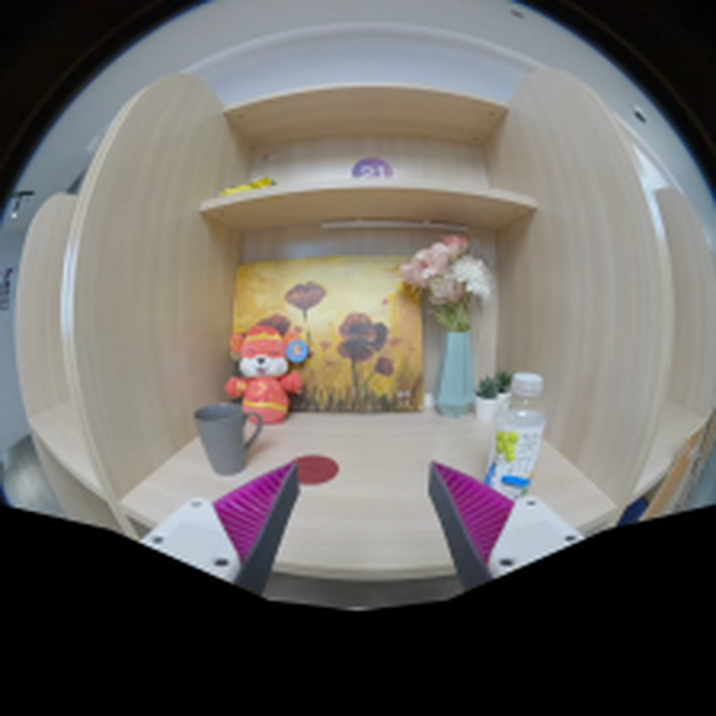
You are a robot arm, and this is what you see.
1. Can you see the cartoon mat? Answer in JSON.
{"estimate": false}
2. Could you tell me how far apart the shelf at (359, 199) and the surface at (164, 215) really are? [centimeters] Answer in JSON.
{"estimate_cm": 40.7}
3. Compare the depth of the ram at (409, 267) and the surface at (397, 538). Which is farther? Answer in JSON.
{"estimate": null}
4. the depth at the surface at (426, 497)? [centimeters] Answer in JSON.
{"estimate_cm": 35.5}
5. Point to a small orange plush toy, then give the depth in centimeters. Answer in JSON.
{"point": [266, 375], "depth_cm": 60.4}
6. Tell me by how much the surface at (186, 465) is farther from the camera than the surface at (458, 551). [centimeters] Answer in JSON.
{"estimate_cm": 32.3}
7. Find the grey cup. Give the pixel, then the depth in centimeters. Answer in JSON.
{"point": [218, 436], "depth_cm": 36.9}
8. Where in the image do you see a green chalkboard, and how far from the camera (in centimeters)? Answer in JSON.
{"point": null, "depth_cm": null}
